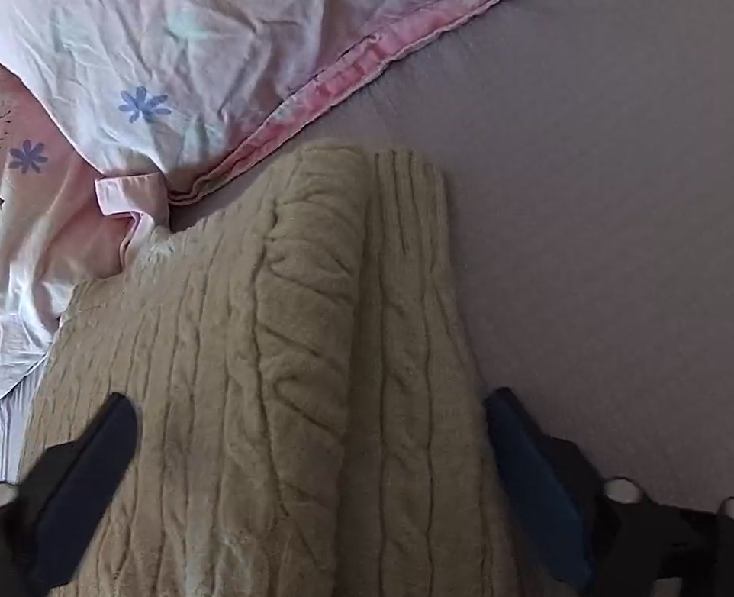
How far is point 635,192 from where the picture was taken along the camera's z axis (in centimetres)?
11.5

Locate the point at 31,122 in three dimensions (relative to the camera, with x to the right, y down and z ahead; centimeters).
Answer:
(-20.6, -10.9, 22.1)

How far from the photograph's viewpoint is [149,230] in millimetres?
239

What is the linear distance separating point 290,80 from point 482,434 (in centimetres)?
16.4

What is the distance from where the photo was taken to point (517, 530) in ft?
0.339

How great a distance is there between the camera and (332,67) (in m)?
0.191

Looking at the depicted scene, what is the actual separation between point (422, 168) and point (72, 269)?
236 millimetres

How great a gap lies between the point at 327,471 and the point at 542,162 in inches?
4.31

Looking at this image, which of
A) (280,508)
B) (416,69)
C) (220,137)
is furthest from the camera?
(220,137)

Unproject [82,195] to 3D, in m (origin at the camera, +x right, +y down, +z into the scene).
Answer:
(-0.181, -0.065, 0.255)

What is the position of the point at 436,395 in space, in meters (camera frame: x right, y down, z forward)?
(0.018, 0.026, 0.121)

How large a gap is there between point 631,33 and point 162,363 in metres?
0.198

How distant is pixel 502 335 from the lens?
0.128 m

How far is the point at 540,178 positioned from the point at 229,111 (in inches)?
5.51

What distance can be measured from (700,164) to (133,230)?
0.922 ft

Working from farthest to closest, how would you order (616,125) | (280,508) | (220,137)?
(220,137) > (616,125) > (280,508)

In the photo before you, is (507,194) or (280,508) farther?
(507,194)

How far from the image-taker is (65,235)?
0.256 metres

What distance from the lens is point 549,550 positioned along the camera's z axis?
0.081 m

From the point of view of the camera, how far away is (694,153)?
10.5 cm

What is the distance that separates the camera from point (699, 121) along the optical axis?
0.347 ft

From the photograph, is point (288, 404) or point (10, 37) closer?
point (288, 404)

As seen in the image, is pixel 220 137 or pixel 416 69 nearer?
pixel 416 69
